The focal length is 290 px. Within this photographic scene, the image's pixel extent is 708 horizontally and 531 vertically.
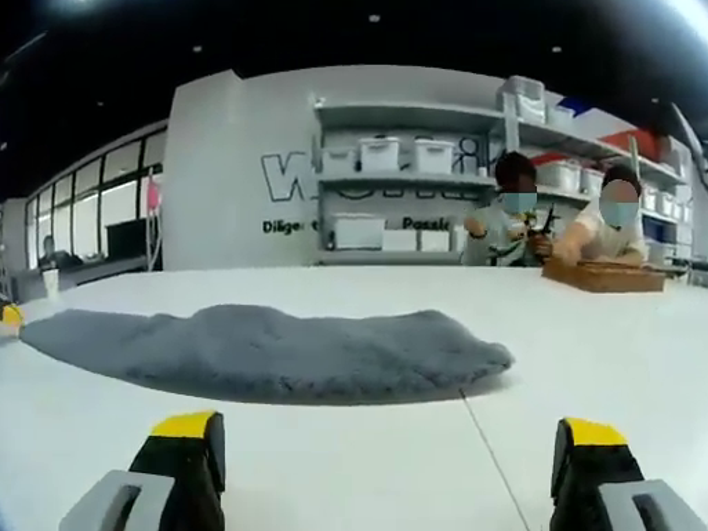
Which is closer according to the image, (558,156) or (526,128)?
(526,128)

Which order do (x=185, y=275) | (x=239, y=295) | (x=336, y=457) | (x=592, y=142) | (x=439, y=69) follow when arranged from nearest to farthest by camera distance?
(x=336, y=457)
(x=239, y=295)
(x=185, y=275)
(x=592, y=142)
(x=439, y=69)

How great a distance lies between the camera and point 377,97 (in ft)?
8.203

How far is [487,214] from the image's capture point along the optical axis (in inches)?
51.09

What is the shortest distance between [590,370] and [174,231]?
3.239m

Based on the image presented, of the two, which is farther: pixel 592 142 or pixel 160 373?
pixel 592 142

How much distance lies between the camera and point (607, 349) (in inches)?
8.66

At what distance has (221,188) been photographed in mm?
2629

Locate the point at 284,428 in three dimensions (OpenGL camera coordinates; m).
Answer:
(-0.045, -0.099, -0.157)

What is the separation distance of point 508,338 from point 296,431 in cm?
25.3

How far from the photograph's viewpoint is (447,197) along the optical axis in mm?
2564

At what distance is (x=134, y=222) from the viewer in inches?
126.76

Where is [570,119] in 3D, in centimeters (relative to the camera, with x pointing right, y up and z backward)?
(190.1, 139.7, -186.7)

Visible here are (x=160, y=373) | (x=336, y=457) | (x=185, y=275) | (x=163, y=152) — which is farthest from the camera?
(x=163, y=152)

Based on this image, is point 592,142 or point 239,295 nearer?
point 239,295

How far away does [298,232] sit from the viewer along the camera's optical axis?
106.14 inches

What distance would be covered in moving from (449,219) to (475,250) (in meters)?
1.314

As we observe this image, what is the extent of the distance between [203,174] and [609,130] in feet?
15.744

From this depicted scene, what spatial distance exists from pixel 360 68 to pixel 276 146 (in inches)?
45.75

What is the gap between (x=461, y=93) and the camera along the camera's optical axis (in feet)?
7.986

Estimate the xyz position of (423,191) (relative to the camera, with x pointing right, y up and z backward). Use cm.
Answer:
(61.9, 68.9, -257.3)

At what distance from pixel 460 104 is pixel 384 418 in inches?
118.88

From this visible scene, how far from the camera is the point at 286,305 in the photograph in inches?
18.74
